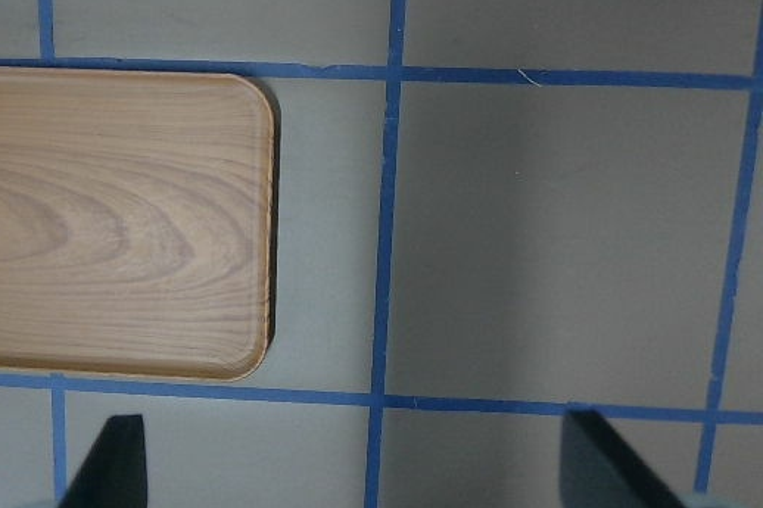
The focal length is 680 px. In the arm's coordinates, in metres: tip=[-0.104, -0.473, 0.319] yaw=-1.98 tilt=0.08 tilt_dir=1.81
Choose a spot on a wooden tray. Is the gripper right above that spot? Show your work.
Wooden tray: at (53, 218)
Where the gripper would land: (343, 195)
Gap right in the image ~ -0.210 m
Gap up in the image ~ -0.017 m
Image right, in the arm's axes = (cos(yaw), sin(yaw)) = (cos(-1.98), sin(-1.98)) = (-0.398, -0.917)
Image up, in the arm's axes = (-sin(yaw), cos(yaw)) = (0.917, -0.398)
Move = gap right * image right + gap up * image up = -0.210 * (-0.398, -0.917) + (-0.017) * (0.917, -0.398) = (0.068, 0.199) m
Target = tip + move = (-0.104, -0.473) + (0.068, 0.199) = (-0.036, -0.274) m
Length of the move = sqrt(0.068**2 + 0.199**2) = 0.210 m
Lined up (within 0.02 m)? 0.210 >= 0.02, so no
